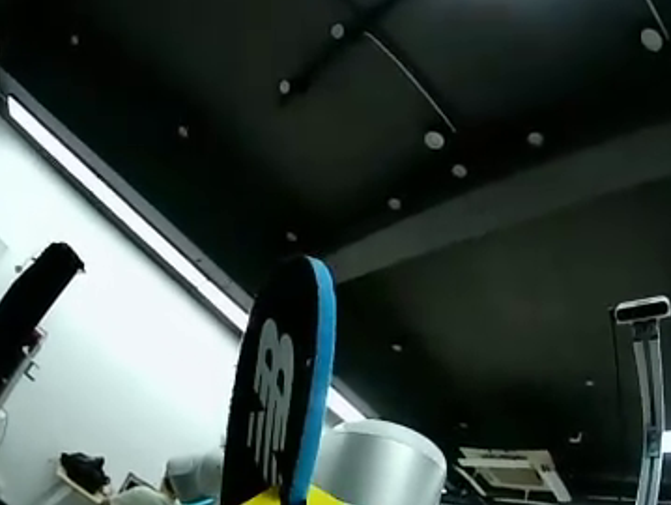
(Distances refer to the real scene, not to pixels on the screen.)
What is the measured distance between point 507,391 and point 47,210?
173.04 inches

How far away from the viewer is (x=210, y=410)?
2.986 metres

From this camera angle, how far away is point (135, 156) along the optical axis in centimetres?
289.7

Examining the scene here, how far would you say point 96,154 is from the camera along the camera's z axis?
267.4 cm

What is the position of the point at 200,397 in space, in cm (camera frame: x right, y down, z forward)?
(-112.0, 118.1, 298.5)

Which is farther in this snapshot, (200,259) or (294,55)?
(200,259)

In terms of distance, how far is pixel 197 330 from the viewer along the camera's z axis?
3.197 meters

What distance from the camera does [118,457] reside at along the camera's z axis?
7.671 ft

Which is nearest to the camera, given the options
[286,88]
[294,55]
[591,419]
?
[294,55]

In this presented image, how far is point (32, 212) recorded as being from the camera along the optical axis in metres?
2.555

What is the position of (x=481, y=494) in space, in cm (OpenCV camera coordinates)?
(170.0, 256.5, 355.9)

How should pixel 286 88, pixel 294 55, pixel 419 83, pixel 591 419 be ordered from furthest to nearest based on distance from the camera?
pixel 591 419 > pixel 286 88 > pixel 294 55 > pixel 419 83

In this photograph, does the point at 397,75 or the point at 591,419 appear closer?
the point at 397,75

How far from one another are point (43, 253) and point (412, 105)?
226.9cm

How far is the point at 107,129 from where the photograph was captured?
278.1cm

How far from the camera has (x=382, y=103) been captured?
2310 mm

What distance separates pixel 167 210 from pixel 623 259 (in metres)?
3.287

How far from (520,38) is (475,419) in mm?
3682

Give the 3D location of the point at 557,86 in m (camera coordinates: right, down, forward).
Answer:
(1.153, -0.921, 1.705)

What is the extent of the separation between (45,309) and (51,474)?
1318 mm

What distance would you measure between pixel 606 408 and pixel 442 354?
1665mm

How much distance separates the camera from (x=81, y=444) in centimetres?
219.6

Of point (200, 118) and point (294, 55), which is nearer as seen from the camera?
point (294, 55)
